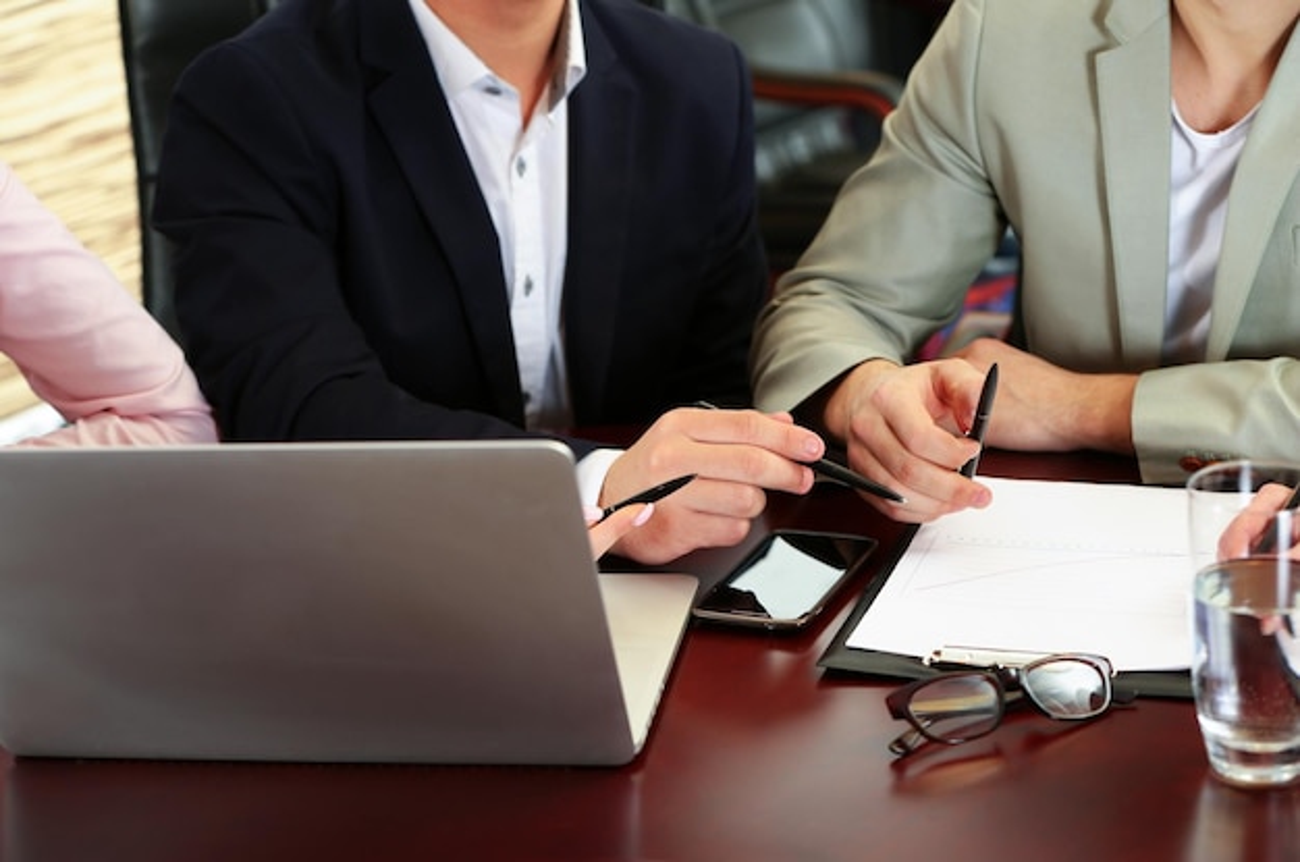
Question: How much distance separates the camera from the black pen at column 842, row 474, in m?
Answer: 1.81

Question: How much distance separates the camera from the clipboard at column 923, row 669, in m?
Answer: 1.62

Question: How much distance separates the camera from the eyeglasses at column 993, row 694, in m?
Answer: 1.55

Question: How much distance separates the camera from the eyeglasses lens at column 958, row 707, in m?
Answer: 1.55

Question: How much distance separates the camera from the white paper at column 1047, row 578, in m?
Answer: 1.74

